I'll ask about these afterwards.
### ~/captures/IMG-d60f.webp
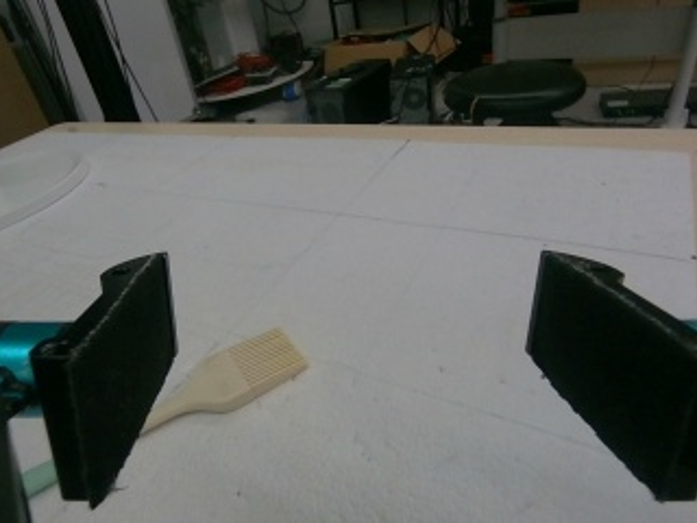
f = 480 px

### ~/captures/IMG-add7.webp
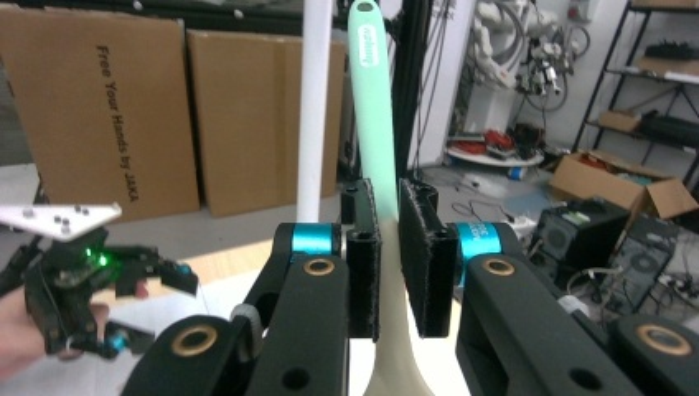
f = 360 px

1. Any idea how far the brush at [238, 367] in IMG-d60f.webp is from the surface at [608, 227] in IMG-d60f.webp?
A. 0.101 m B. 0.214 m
B
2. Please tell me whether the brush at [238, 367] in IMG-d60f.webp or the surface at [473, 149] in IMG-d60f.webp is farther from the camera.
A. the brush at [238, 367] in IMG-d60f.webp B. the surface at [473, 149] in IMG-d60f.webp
B
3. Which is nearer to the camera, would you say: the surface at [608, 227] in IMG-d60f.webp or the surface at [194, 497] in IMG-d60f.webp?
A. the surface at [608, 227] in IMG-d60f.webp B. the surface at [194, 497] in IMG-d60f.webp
B
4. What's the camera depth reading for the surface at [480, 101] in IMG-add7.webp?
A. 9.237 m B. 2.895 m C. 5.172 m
B
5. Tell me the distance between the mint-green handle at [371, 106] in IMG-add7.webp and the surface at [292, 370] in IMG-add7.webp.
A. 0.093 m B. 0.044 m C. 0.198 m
A
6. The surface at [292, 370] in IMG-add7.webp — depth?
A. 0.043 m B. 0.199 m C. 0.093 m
A
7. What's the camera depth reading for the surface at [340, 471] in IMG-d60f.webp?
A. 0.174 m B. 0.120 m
A
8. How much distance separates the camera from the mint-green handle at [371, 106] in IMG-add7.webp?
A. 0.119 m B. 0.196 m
A
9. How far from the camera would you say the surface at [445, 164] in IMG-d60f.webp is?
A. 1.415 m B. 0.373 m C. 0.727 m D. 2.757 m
B
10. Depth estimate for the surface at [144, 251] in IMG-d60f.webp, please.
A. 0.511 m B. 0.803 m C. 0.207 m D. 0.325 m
D
